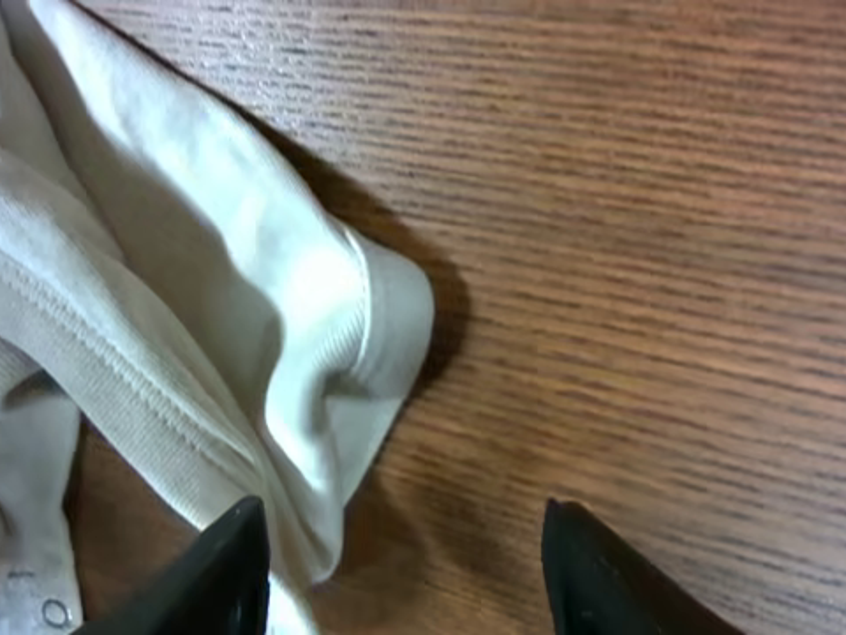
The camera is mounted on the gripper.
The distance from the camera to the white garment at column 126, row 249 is 12 cm.
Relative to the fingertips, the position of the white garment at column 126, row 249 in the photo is higher.
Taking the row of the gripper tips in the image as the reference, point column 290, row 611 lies below it.
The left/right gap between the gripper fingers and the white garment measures 6 cm left.
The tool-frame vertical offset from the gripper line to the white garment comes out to 3 cm up.
